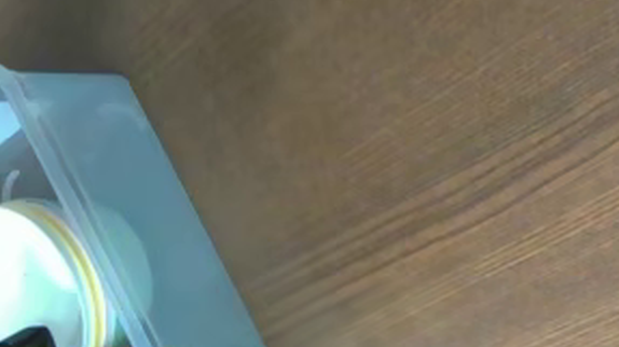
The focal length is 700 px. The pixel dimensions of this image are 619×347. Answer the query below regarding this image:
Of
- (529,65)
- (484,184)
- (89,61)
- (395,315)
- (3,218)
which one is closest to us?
(529,65)

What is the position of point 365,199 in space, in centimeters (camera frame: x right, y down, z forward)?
(3.2, 1.4, 39.5)

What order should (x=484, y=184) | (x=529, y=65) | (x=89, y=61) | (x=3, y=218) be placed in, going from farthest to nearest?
(x=89, y=61)
(x=3, y=218)
(x=484, y=184)
(x=529, y=65)

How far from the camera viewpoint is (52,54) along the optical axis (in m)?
0.49

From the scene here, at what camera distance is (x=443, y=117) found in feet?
1.19

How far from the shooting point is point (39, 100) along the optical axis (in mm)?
383

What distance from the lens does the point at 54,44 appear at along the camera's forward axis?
0.49m

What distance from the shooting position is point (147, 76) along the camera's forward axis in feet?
1.49

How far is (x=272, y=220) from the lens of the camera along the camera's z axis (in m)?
0.43

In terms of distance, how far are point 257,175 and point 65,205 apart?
0.355ft

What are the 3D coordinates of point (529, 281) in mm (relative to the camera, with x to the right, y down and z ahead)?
(114, 56, 358)

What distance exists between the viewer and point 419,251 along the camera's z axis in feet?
1.26

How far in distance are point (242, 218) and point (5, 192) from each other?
198mm

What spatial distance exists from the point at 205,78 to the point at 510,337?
0.759 ft

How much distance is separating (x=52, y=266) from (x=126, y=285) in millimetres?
66

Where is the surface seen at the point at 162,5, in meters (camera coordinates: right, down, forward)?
(-0.089, -0.105, 0.439)

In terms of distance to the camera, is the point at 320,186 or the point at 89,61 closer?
the point at 320,186

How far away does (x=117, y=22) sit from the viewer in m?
0.46

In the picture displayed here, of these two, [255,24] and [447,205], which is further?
[255,24]

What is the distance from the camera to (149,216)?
0.42m

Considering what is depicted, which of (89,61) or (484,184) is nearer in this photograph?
(484,184)

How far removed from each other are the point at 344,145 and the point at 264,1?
0.314 ft

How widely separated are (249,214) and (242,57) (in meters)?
0.10
